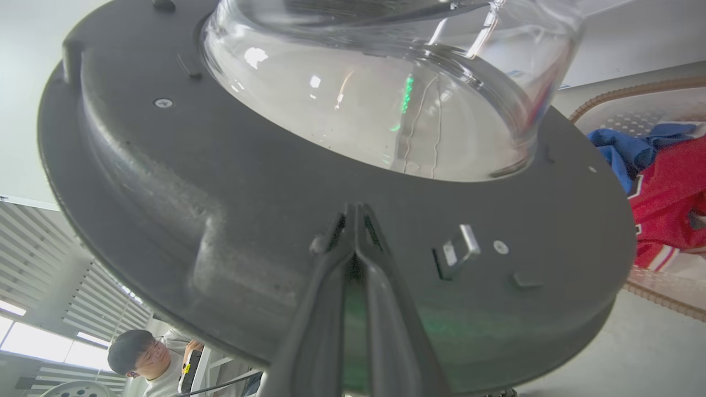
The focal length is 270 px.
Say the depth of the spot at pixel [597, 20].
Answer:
32.2 cm
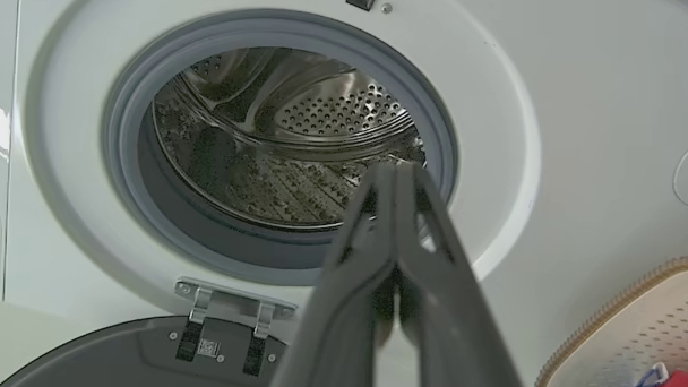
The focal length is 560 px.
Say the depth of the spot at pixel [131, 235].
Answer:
63.6 cm
